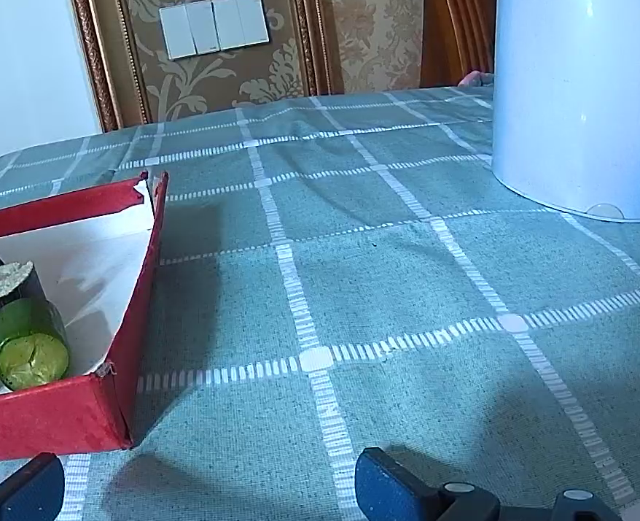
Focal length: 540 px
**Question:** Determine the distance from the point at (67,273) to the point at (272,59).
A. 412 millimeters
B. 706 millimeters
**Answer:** B

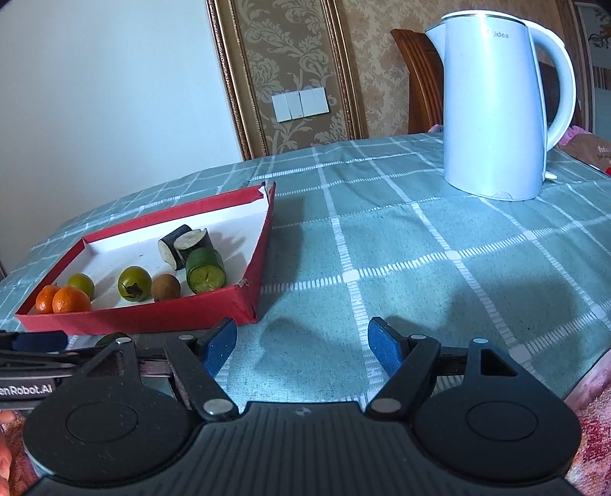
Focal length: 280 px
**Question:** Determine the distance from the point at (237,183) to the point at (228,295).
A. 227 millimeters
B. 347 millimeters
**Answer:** B

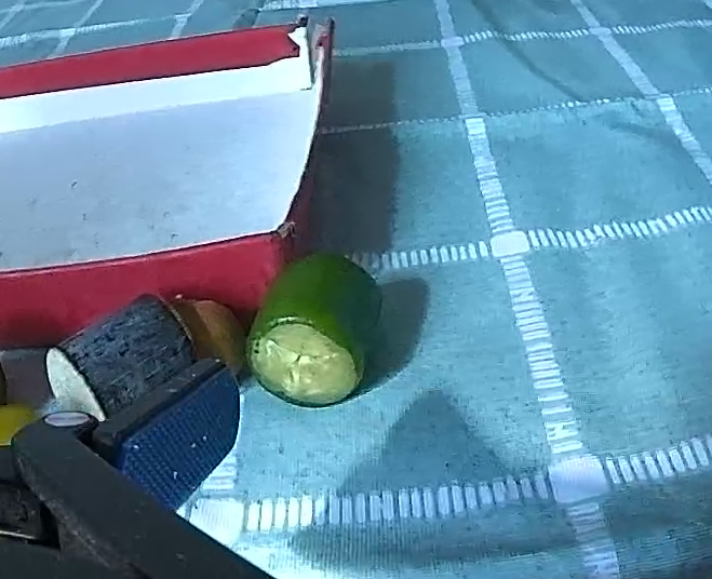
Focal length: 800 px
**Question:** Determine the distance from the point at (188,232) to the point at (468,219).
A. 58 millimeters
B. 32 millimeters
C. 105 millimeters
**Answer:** C

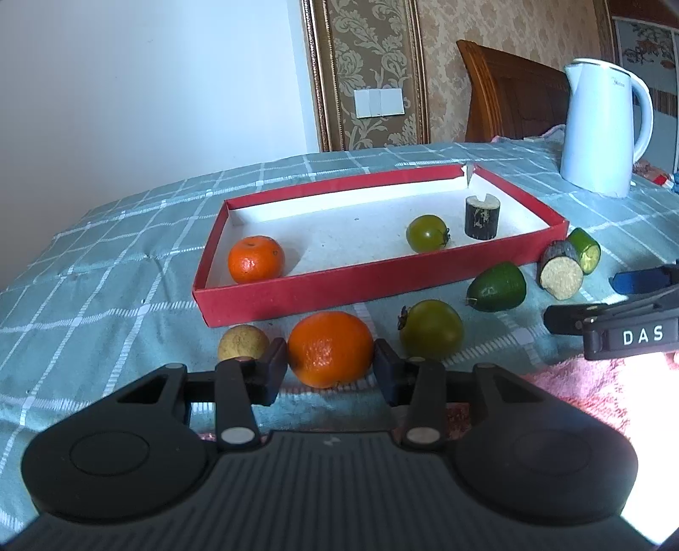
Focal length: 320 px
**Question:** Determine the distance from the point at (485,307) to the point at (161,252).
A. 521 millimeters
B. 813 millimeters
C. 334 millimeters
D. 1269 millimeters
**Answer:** C

